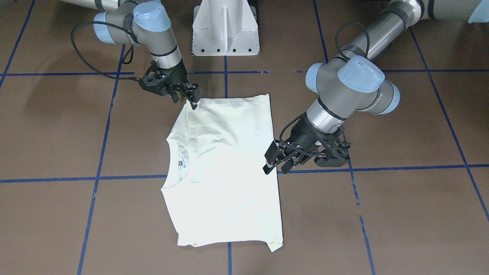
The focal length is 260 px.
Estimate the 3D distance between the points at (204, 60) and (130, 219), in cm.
61.6
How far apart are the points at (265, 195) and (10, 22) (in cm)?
120.6
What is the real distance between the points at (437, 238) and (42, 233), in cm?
113.8
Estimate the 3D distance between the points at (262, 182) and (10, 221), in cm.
72.8
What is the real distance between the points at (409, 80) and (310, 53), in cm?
39.2
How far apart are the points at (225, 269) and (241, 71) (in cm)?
67.9
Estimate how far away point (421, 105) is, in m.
0.979
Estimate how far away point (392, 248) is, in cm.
76.1
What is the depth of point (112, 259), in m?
0.722
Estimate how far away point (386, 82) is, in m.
0.554
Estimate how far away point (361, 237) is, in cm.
77.1
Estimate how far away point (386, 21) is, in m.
0.686
